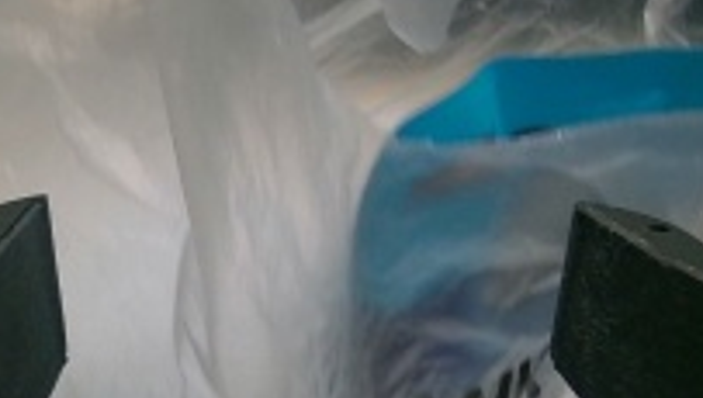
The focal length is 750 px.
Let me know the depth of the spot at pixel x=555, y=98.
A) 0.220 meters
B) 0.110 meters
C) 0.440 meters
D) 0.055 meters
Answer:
A
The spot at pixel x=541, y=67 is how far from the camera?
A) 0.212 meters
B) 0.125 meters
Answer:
A
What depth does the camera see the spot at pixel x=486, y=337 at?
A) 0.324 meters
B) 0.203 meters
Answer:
B
